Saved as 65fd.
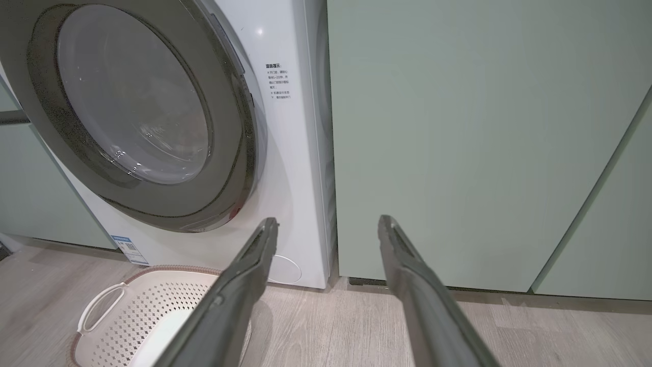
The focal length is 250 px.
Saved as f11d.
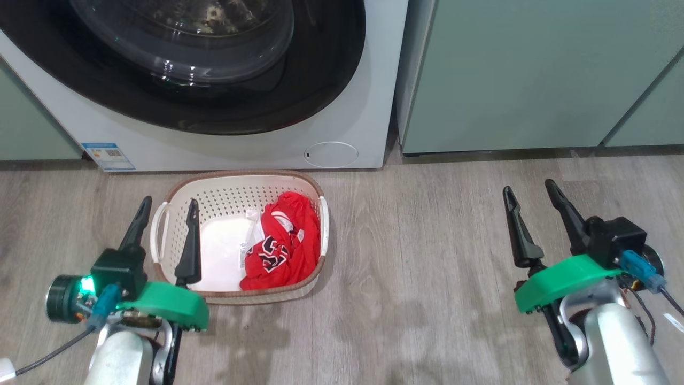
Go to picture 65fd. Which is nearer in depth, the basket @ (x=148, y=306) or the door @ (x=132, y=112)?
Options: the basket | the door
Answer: the door
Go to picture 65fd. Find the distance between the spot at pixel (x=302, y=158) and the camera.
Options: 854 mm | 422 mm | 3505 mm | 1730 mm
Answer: 422 mm
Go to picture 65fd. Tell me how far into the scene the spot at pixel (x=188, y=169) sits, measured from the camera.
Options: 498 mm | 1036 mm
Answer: 498 mm
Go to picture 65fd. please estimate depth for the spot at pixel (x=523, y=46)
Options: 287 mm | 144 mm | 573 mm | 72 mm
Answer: 287 mm
